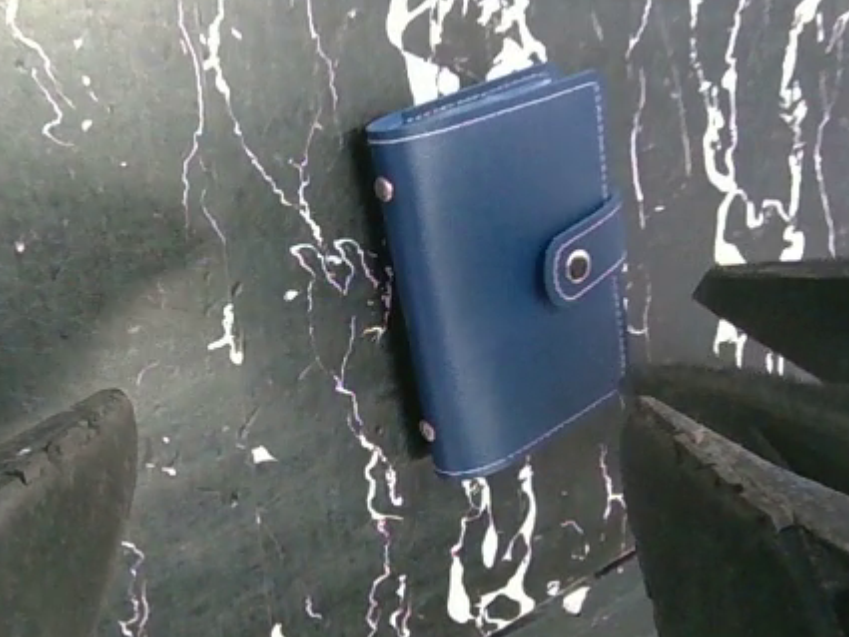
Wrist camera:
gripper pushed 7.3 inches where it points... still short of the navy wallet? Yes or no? no
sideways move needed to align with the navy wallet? 1.3 inches right
